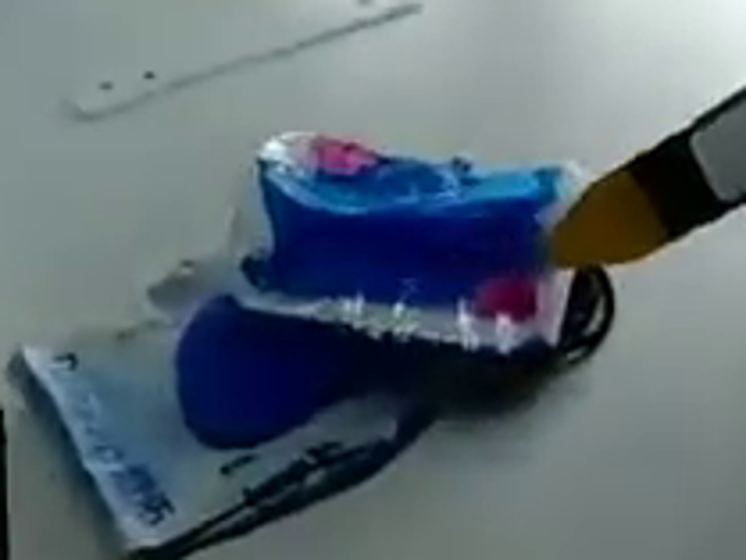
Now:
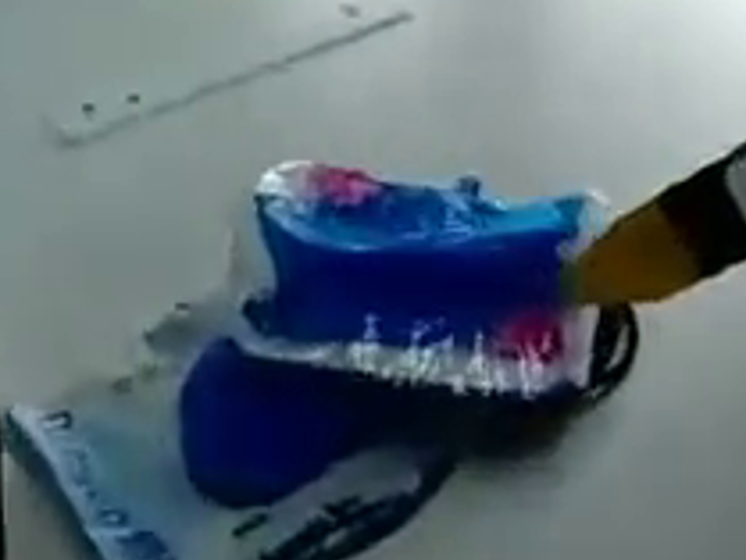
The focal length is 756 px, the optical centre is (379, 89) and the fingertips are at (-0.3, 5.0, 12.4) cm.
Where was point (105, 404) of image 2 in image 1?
[108, 353]
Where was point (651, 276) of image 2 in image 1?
[621, 239]
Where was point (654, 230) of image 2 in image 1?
[625, 195]
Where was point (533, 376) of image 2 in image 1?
[508, 333]
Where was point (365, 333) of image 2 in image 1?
[354, 290]
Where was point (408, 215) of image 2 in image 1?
[400, 183]
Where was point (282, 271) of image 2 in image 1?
[279, 231]
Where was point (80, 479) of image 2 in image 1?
[81, 415]
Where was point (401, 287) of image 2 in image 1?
[390, 248]
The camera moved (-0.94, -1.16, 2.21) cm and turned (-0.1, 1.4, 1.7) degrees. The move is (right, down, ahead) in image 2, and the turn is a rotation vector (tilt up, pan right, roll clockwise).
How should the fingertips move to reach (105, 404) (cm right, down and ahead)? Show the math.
Match in image 1: (108, 353)
Lens distortion: too large to triangulate
Estimated depth ≈ 26.7 cm
Right of the camera ≈ -10.9 cm
Down from the camera ≈ 12.5 cm
Offset = (right, down, depth) − fingertips = (-10.9, 12.5, 26.7) − (-0.3, 5.0, 12.4) = (-10.6, 7.5, 14.3) cm
Would the fingertips close on that exact spot? no
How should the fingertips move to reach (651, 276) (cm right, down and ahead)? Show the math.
Match in image 1: (621, 239)
Lens distortion: too large to triangulate
Estimated depth ≈ 19.0 cm
Right of the camera ≈ 7.3 cm
Down from the camera ≈ 5.0 cm
Offset = (right, down, depth) − fingertips = (7.3, 5.0, 19.0) − (-0.3, 5.0, 12.4) = (7.6, 0.0, 6.6) cm
Would the fingertips close on that exact spot? no
